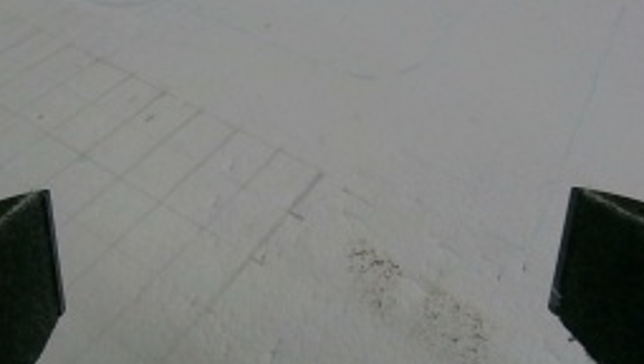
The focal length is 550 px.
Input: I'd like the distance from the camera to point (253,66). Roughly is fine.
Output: Seen from the camera, point (253,66) lies at a depth of 10 inches.
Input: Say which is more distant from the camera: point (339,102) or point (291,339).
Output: Given point (339,102) and point (291,339), the farther one from the lens is point (339,102).
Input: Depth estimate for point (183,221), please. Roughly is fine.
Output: Measured from the camera, point (183,221) is 7 inches away.
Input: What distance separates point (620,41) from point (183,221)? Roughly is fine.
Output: A string stretched from point (620,41) to point (183,221) would measure 10 inches.
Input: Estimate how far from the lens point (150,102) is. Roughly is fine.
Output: Measured from the camera, point (150,102) is 9 inches away.
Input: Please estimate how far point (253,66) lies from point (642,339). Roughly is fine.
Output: The distance of point (253,66) from point (642,339) is about 8 inches.
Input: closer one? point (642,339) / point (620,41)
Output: Between point (642,339) and point (620,41), the one closer to the camera is point (642,339).
